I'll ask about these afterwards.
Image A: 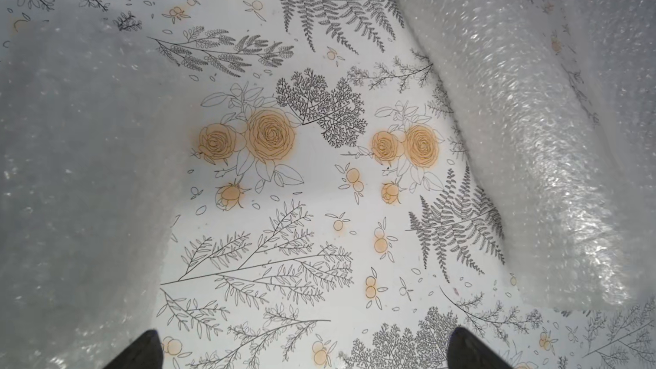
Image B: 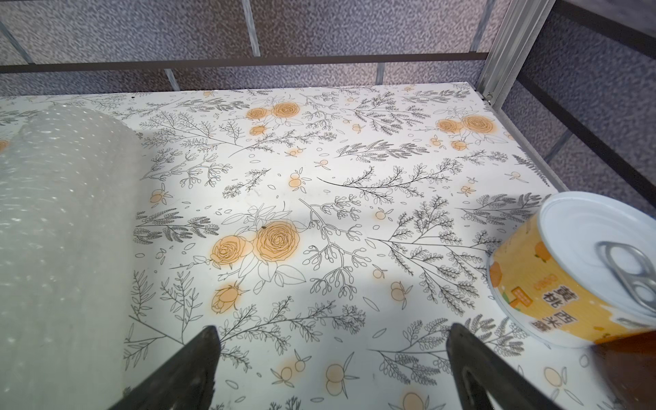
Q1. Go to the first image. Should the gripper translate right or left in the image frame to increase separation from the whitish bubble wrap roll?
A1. left

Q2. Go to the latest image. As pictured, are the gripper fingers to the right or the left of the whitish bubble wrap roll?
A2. right

